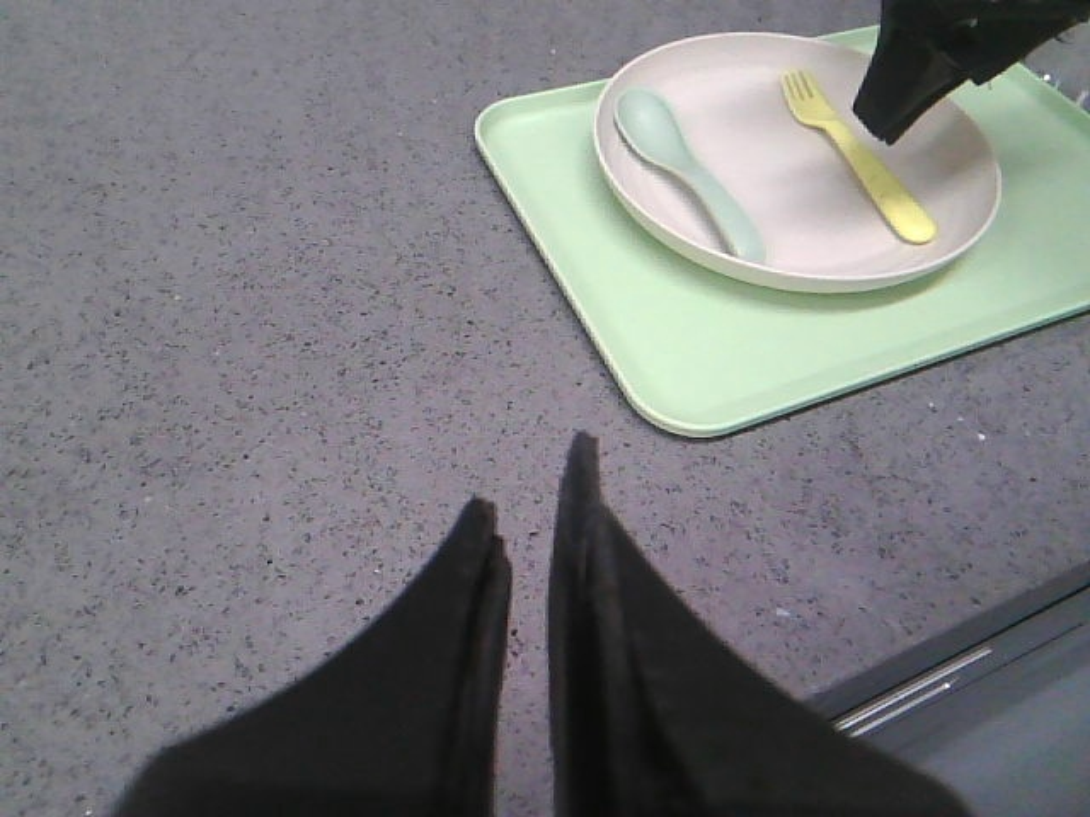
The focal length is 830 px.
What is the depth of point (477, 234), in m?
0.456
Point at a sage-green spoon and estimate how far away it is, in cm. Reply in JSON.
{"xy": [644, 119], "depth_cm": 49.5}
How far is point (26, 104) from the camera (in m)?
0.514
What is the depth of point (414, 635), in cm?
8.2
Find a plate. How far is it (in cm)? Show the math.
Pixel: (830, 242)
Edge pixels: (595, 130), (998, 197)
Size in pixels = sqrt((998 - 595)**2 + (197 - 130)**2) = 409 px
Actual size ~ 22.0 cm
Depth = focal length * actual size / size in pixels = 830 * 22.0 / 409 = 44.6 cm
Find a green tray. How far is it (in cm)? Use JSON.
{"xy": [709, 353], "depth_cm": 40.6}
